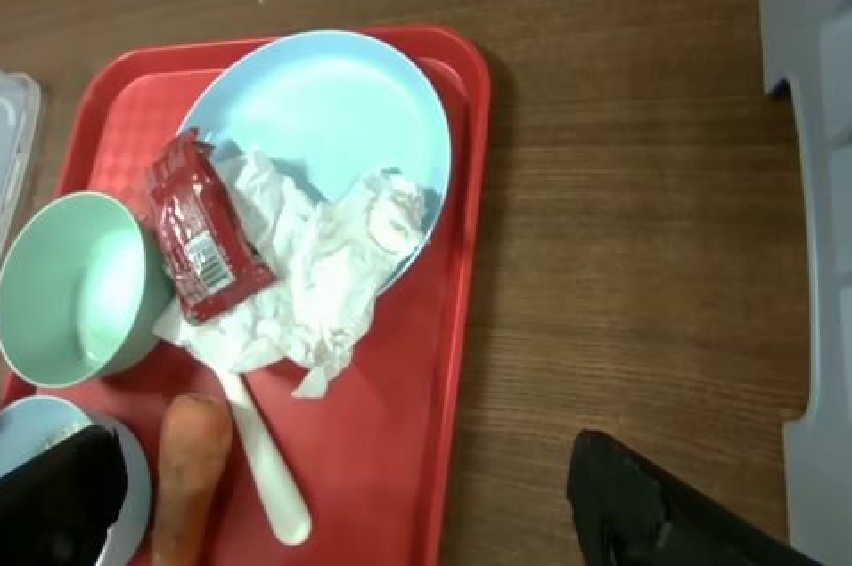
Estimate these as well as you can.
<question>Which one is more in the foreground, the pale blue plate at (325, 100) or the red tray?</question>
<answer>The red tray.</answer>
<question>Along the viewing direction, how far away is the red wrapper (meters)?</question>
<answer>Roughly 0.317 metres.</answer>
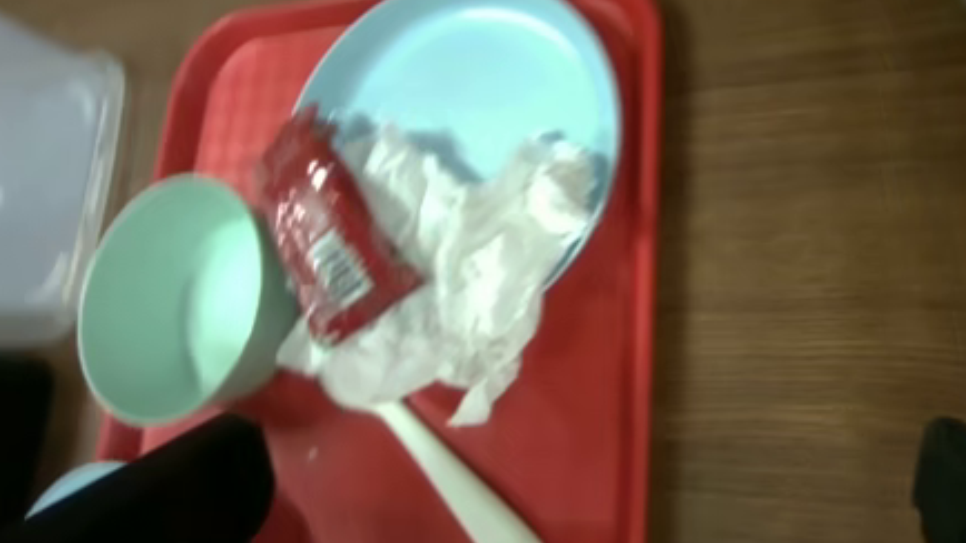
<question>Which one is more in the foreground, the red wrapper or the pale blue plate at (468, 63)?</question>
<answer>The red wrapper.</answer>
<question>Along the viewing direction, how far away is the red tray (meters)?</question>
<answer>Roughly 0.329 metres.</answer>
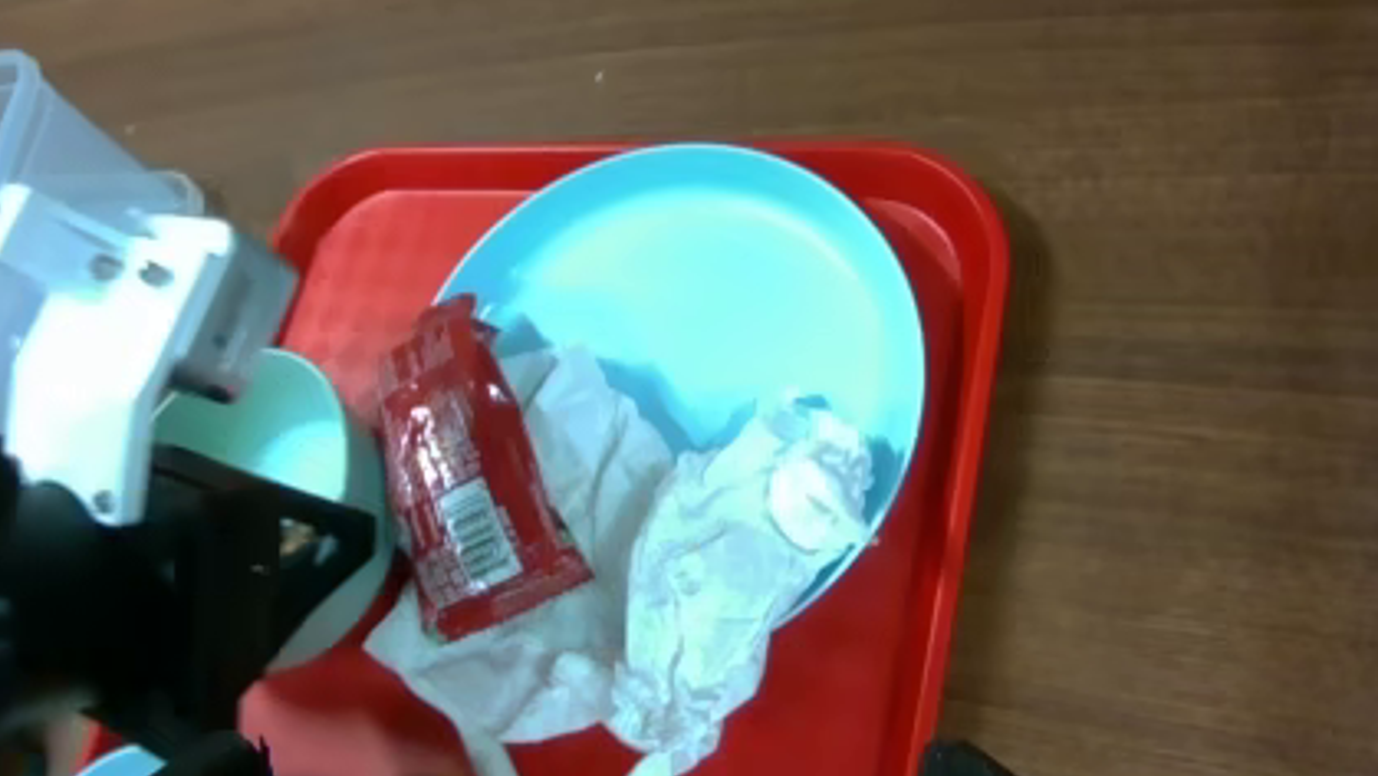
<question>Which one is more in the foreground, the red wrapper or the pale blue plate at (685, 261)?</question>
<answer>The red wrapper.</answer>
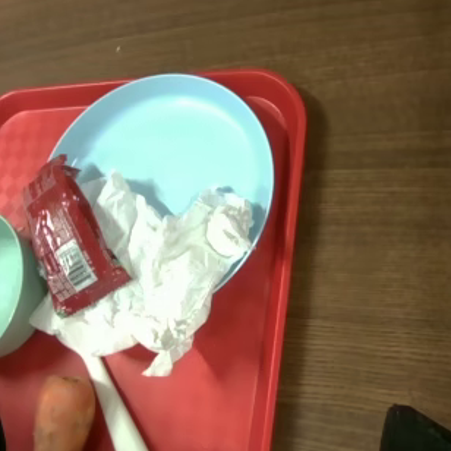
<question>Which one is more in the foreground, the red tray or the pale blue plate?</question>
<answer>The red tray.</answer>
